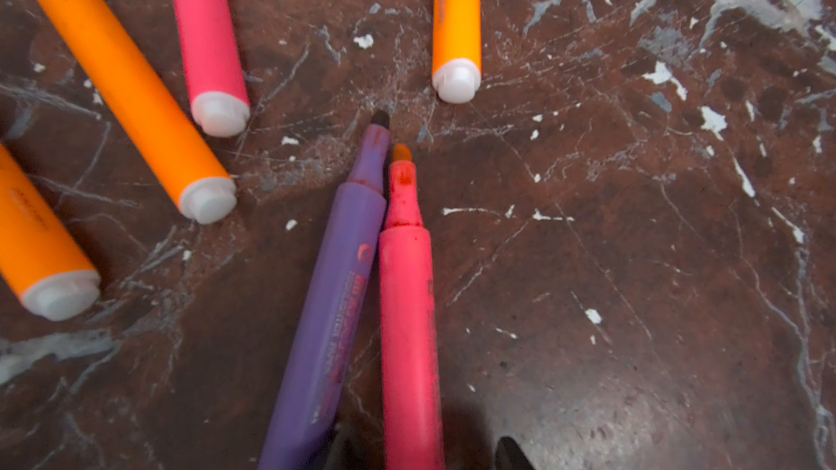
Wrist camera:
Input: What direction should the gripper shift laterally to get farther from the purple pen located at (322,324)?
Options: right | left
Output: right
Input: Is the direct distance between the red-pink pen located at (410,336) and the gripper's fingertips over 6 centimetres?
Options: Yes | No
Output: No
